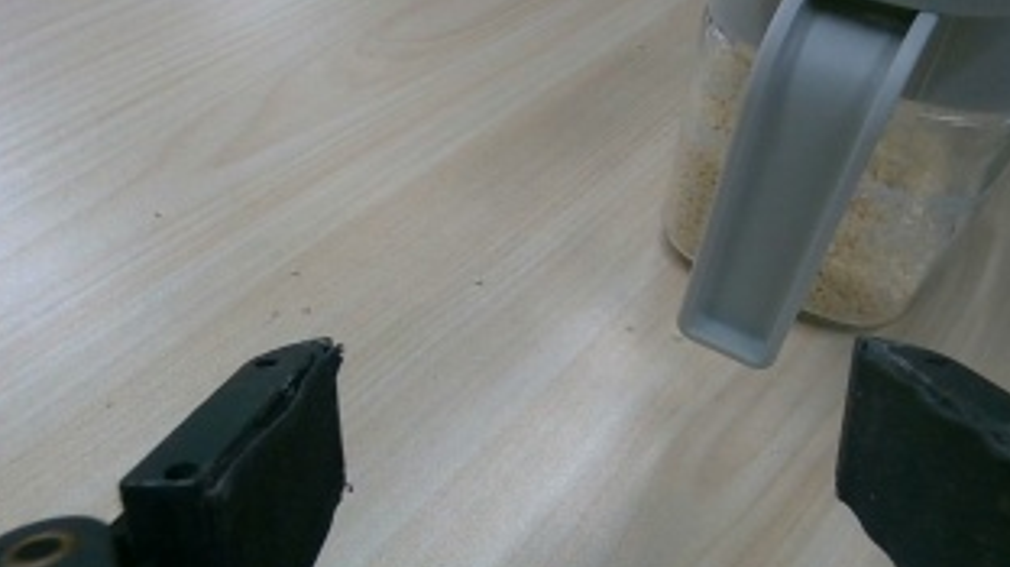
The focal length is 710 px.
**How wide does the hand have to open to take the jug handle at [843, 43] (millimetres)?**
~21 millimeters.

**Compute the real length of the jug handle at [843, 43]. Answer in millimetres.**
~70 millimeters.

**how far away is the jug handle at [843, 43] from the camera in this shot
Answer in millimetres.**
~112 millimeters.

